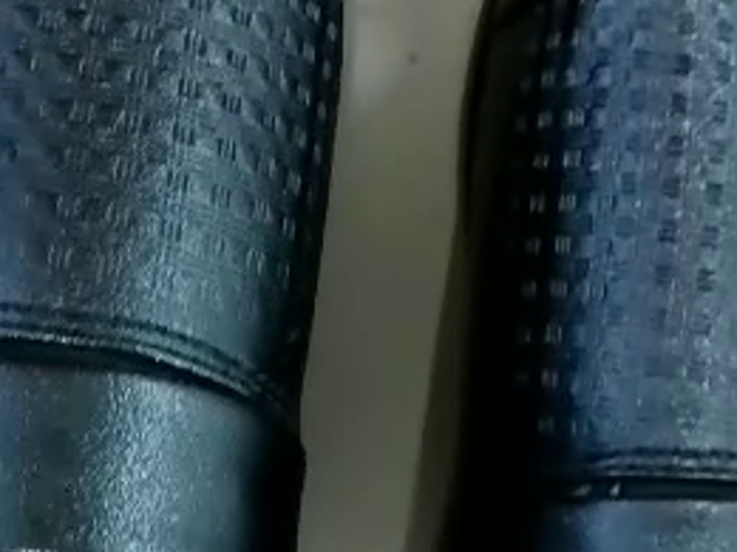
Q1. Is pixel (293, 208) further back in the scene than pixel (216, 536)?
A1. Yes

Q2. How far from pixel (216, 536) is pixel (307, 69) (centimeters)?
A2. Just about 6.3 cm.

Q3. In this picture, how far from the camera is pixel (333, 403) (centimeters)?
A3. I'd say 20.2 cm.

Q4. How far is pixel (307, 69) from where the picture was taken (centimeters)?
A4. Close to 13.8 cm.

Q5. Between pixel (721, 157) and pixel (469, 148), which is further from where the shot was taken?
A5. Pixel (469, 148) is more distant.

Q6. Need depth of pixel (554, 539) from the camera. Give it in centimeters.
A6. Depth: 13.3 cm.

